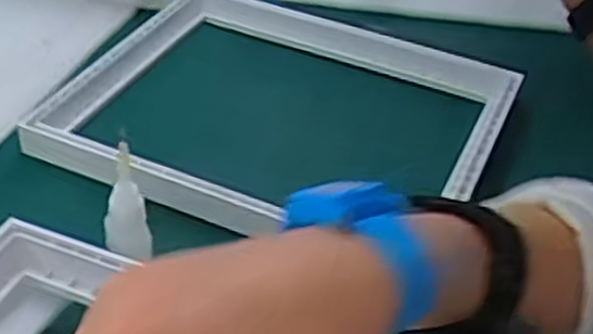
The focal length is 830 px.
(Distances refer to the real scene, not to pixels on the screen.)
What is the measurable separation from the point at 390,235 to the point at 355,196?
0.02 metres

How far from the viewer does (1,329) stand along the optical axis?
0.45 m

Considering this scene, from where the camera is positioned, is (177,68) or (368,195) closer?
(368,195)

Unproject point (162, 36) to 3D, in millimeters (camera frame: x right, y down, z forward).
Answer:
(-123, -120, 758)

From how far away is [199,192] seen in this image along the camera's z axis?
1.877ft

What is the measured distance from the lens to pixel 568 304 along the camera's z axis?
396 mm

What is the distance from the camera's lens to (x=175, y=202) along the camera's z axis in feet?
1.92

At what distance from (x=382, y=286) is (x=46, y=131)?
15.19 inches

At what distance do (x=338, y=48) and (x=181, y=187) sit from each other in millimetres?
232

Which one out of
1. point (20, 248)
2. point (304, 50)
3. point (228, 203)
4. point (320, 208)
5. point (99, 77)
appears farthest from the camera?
point (304, 50)

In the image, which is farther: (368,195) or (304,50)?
(304,50)

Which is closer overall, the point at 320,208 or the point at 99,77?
the point at 320,208

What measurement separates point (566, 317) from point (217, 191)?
255mm

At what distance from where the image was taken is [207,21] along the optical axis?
2.560ft

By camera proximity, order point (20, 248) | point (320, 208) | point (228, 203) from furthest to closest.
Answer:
point (228, 203) → point (20, 248) → point (320, 208)

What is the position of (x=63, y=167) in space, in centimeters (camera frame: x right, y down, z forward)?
(-17.4, 0.0, 61.5)

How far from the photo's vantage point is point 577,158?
2.547ft

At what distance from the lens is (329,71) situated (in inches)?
29.02

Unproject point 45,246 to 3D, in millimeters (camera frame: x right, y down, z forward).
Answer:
(-142, 45, 467)

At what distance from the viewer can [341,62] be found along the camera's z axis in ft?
2.44

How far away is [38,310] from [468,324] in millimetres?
248

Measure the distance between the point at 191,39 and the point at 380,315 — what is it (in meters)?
0.53

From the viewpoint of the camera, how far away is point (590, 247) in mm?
393
